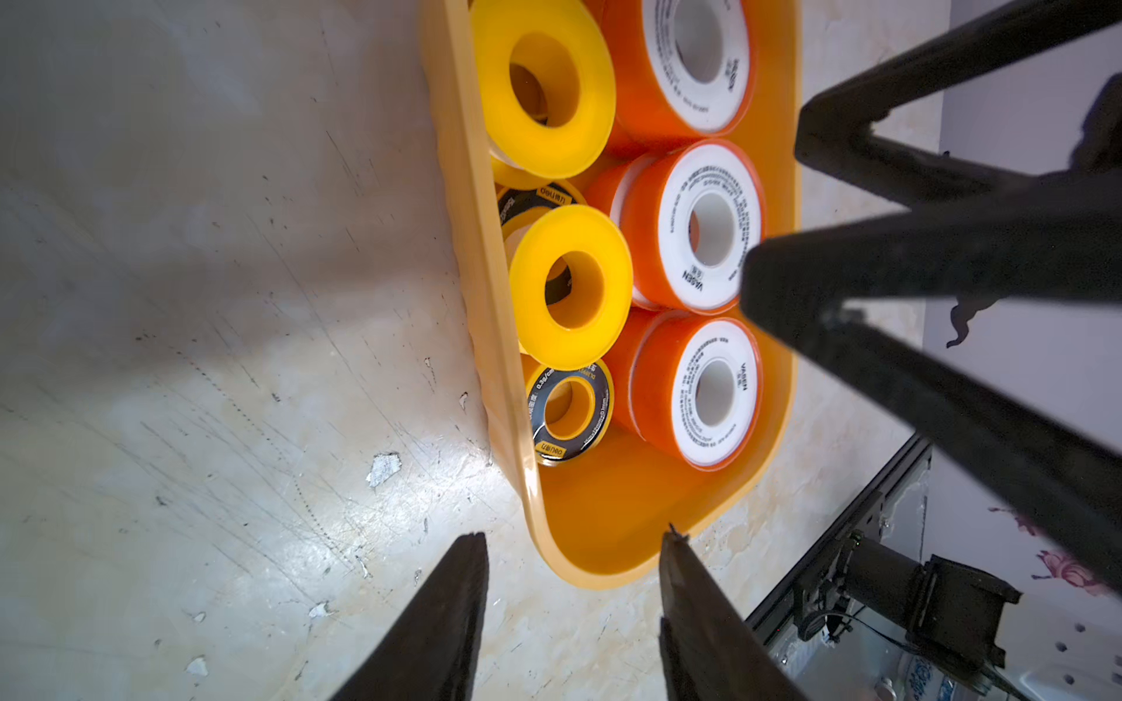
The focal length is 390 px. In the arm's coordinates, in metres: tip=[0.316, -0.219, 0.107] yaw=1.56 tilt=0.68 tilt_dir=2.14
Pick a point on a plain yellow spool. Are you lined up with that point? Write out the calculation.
Plain yellow spool: pixel (567, 332)
Where the gripper would land if lowered vertically: (447, 438)
Gap right in the picture ≈ 0.032 m
Gap up in the picture ≈ 0.046 m
Picture right, in the arm's axes = (cos(yaw), sin(yaw)) = (cos(1.56), sin(1.56)) = (0.011, 1.000)
Picture up, in the arm's axes = (-sin(yaw), cos(yaw)) = (-1.000, 0.011)
Move = gap right * picture right + gap up * picture up = 0.032 * (0.011, 1.000) + 0.046 * (-1.000, 0.011) = (-0.046, 0.033) m
Goal = tip + move = (0.316, -0.219) + (-0.046, 0.033) = (0.270, -0.186) m
Distance to move = sqrt((-0.046)^2 + 0.033^2) = 0.057 m
Lined up (within 0.02 m)? 0.057 >= 0.02, so no
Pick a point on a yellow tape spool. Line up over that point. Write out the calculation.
Yellow tape spool: pixel (547, 37)
Where the gripper would land if lowered vertically: (447, 438)
Gap right in the picture ≈ 0.024 m
Gap up in the picture ≈ 0.137 m
Picture right, in the arm's axes = (cos(yaw), sin(yaw)) = (cos(1.56), sin(1.56)) = (0.011, 1.000)
Picture up, in the arm's axes = (-sin(yaw), cos(yaw)) = (-1.000, 0.011)
Move = gap right * picture right + gap up * picture up = 0.024 * (0.011, 1.000) + 0.137 * (-1.000, 0.011) = (-0.137, 0.026) m
Goal = tip + move = (0.316, -0.219) + (-0.137, 0.026) = (0.179, -0.193) m
Distance to move = sqrt((-0.137)^2 + 0.026^2) = 0.139 m
Lined up to begin with (within 0.02 m)? 0.139 >= 0.02, so no
